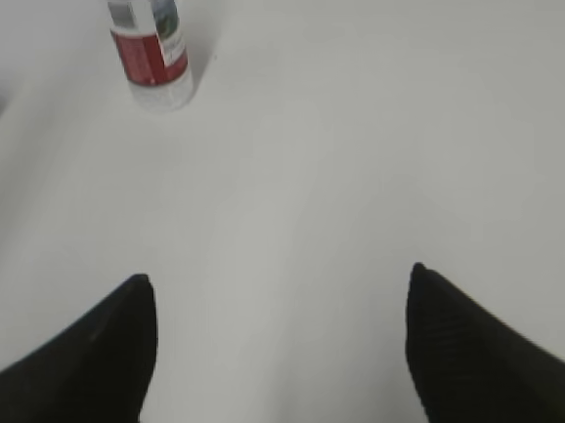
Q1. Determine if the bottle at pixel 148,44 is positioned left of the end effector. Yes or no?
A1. yes

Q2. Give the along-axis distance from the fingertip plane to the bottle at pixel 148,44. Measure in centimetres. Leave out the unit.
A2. 34.4

